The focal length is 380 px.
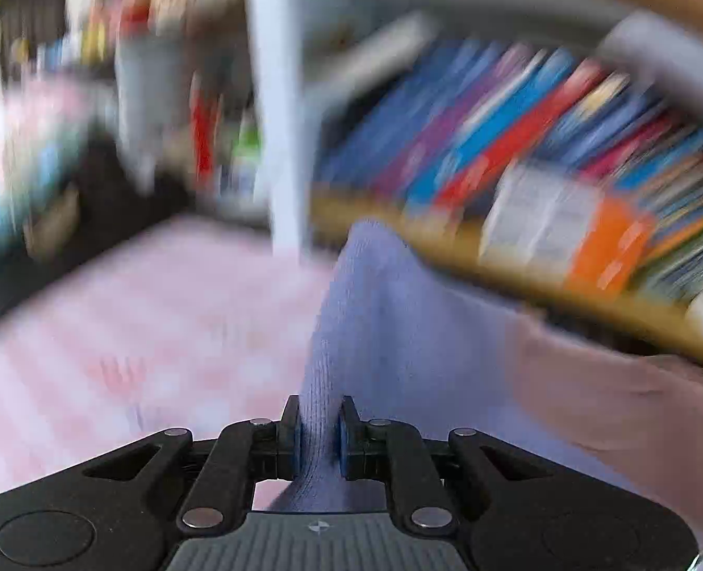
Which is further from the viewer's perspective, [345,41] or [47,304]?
[47,304]

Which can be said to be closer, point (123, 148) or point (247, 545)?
point (247, 545)

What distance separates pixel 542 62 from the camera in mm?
321

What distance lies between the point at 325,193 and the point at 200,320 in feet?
0.726

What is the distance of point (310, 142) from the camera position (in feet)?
1.339

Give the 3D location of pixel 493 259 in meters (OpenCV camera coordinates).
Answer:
(0.148, -0.028, 0.388)

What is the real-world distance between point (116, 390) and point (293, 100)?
1.192 feet

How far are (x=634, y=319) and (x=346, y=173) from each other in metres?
0.366

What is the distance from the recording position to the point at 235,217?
23.72 inches

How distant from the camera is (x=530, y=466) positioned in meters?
0.068

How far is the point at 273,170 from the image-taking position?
0.392 m

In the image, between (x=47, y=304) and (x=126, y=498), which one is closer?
(x=126, y=498)

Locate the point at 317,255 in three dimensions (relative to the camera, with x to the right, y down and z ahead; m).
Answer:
(-0.041, -0.036, 0.472)

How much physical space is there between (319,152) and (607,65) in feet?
1.113

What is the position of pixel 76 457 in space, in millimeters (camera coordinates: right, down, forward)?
(-250, 156, 266)

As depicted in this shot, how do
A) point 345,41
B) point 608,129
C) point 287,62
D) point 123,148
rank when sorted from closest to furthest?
point 608,129 < point 287,62 < point 345,41 < point 123,148

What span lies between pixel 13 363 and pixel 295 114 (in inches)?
19.90

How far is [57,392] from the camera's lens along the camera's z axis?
0.343m

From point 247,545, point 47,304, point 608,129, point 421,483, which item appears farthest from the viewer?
point 47,304

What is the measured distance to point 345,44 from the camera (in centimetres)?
41.5

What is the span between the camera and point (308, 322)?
1.457ft

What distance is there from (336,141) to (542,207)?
24.5 centimetres

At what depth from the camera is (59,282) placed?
0.502m
